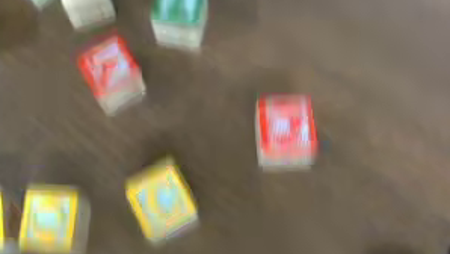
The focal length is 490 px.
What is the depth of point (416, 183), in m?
0.283
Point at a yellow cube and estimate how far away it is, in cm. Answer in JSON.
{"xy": [53, 235], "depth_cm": 26.5}
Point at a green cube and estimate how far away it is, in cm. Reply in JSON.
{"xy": [181, 5], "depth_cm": 30.8}
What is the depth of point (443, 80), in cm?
30.3
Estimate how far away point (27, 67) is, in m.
0.339
